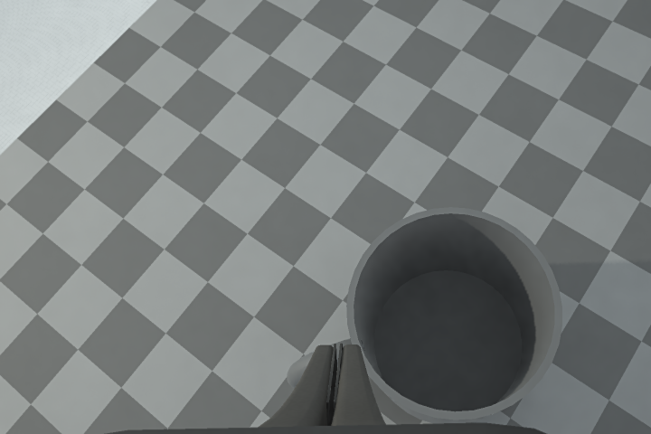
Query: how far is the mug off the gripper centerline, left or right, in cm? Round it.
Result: Right: 5 cm
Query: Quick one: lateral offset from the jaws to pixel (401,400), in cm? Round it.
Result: Right: 2 cm
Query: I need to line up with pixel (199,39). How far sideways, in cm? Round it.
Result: Left: 12 cm
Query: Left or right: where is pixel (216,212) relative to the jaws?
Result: Left
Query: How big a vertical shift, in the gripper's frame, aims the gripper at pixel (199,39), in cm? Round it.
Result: Up: 8 cm
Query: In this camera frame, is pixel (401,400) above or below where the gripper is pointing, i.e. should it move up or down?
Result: Down
